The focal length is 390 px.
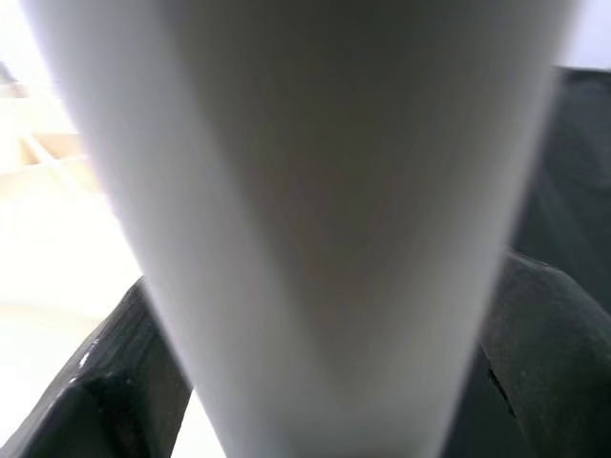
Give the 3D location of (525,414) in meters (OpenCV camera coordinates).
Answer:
(0.039, 0.034, 0.068)

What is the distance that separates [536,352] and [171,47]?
78mm

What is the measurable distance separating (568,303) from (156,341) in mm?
68

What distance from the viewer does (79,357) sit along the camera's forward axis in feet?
0.205

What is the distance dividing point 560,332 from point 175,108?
0.074 metres

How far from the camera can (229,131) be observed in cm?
6.0

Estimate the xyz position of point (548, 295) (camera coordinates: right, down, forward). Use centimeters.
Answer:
(4.1, 1.2, 6.4)

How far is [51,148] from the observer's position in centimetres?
32.2

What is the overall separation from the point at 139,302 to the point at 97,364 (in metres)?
0.012

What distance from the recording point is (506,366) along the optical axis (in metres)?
0.074

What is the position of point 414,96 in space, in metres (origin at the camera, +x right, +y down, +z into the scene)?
(0.017, -0.020, 0.061)

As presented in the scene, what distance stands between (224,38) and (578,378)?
0.074 metres

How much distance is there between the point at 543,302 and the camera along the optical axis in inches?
2.54

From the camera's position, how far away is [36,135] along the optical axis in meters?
0.331

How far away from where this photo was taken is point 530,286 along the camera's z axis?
2.63 inches

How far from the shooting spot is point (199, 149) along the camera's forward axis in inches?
2.50

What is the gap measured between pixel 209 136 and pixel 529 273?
0.060 metres

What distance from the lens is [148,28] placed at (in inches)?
2.54
